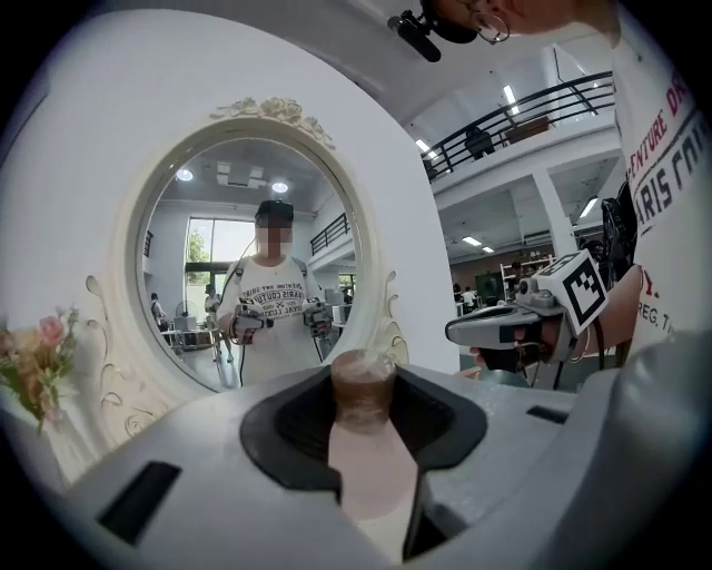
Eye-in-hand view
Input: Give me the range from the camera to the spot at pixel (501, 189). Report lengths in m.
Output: 1.82 m.
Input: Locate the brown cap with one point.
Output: (363, 389)
